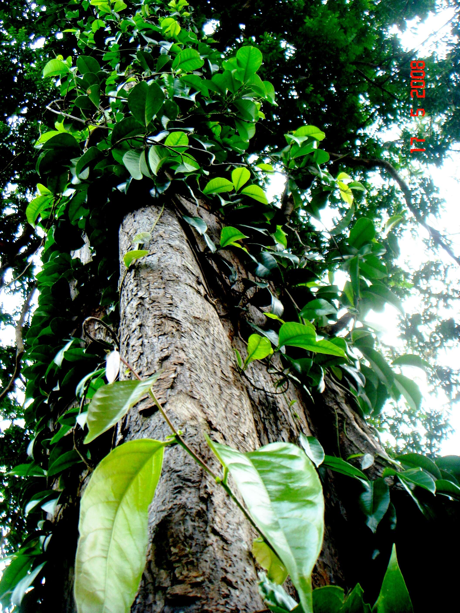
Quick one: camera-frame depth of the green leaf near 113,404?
31.2cm

